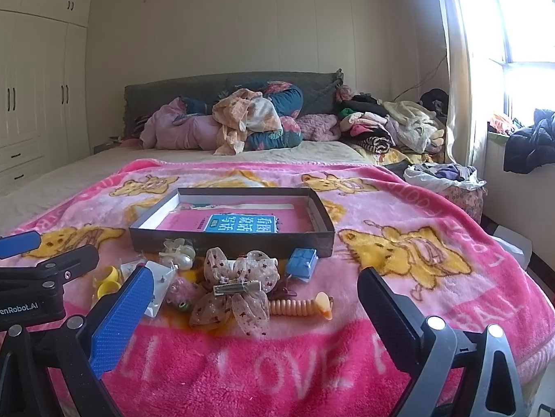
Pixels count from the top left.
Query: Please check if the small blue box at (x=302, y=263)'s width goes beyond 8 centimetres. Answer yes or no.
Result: no
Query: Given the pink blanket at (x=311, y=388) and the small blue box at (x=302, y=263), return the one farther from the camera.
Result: the small blue box
